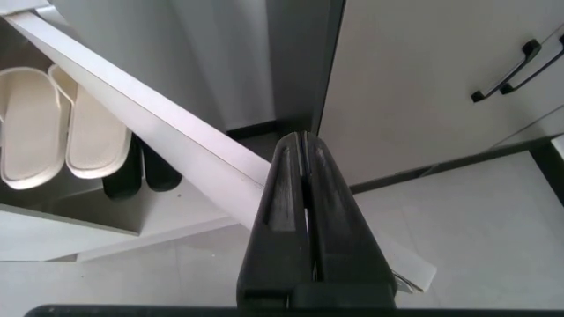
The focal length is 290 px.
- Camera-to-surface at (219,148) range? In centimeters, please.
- 13.8cm
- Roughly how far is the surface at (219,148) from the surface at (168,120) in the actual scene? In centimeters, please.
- 3.5cm
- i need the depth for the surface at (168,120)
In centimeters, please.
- 15.0cm
